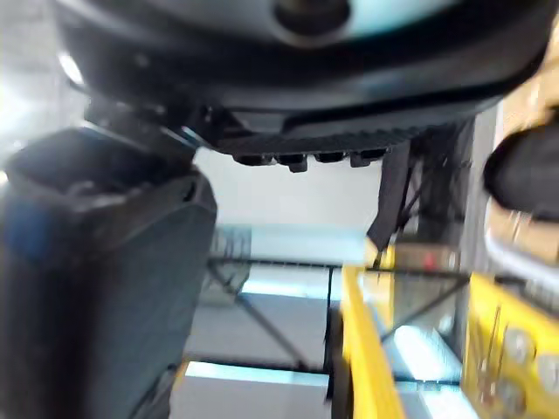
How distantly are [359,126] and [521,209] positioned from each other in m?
0.47

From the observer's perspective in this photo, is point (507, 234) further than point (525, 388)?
No

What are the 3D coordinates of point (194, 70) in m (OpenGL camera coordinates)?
(-0.017, 0.026, -0.048)

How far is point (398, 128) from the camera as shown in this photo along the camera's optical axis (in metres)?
0.06

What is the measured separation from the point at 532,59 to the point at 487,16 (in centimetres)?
1.5

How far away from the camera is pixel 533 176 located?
13.89 inches

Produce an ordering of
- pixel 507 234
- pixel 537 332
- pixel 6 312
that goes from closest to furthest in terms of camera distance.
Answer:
pixel 6 312, pixel 507 234, pixel 537 332

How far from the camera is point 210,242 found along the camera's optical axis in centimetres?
7.2

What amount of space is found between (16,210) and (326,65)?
2.15 inches

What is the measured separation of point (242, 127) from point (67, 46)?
35mm

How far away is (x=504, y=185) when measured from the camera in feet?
1.35

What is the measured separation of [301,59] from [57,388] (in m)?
0.07

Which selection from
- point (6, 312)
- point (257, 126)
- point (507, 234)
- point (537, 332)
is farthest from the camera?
point (537, 332)

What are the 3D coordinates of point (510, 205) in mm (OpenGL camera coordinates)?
(353, 13, -414)

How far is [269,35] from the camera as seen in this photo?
4.5 centimetres

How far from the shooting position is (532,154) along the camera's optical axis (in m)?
0.36

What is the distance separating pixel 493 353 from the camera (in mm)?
859

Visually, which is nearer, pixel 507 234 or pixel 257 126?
pixel 257 126

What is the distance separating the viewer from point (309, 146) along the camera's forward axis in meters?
0.07

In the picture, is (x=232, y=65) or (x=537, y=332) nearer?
(x=232, y=65)

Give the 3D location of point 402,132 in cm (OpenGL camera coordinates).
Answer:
(2.8, 1.9, -6.3)

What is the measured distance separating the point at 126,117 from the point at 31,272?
1.34 inches

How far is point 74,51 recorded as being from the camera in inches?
1.89
